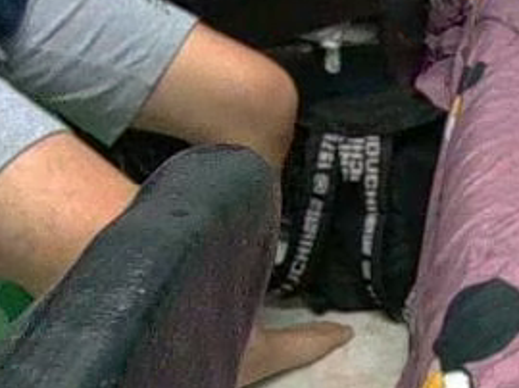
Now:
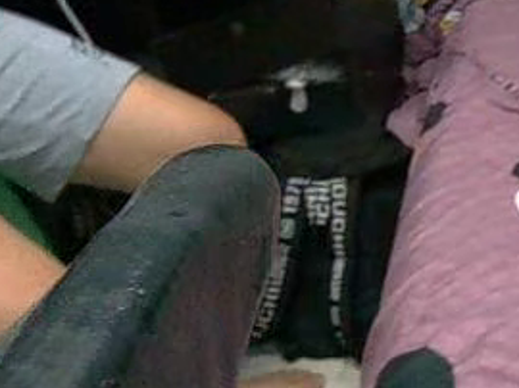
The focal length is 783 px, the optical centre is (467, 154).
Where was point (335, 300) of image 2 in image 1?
[367, 254]
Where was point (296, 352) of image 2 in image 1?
[325, 305]
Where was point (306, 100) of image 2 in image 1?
[339, 61]
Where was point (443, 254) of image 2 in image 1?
[501, 198]
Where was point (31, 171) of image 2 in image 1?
[96, 112]
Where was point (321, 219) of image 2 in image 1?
[355, 176]
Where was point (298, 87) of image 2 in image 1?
[333, 47]
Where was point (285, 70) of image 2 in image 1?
[321, 30]
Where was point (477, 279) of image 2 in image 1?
out of view
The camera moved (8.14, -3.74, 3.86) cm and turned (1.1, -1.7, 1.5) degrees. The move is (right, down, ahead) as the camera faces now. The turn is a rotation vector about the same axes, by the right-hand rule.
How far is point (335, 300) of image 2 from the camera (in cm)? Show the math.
In image 1: (367, 254)
Lens distortion: small
Corrected for the turn = (367, 254) rotated by (-1.1, 1.7, -1.5) degrees = (393, 271)
Disparity in x = 393 - 335 = 58 px
Pixels from centre = 393 - 467 = -74 px
Depth = (focal length * move right - pixels from centre * move ahead) / disparity = (783 * 8.14 - (-74) * 3.86) / 58 = (6373.62 - (-285.64)) / 58 = 6659.26 / 58 = 114.8 cm
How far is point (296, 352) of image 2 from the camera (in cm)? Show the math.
In image 1: (325, 305)
Lens distortion: small
Corrected for the turn = (325, 305) rotated by (-1.1, 1.7, -1.5) degrees = (353, 323)
Disparity in x = 353 - 296 = 57 px
Pixels from centre = 353 - 467 = -114 px
Depth = (focal length * move right - pixels from centre * move ahead) / disparity = (783 * 8.14 - (-114) * 3.86) / 57 = (6373.62 - (-440.04)) / 57 = 6813.66 / 57 = 119.5 cm
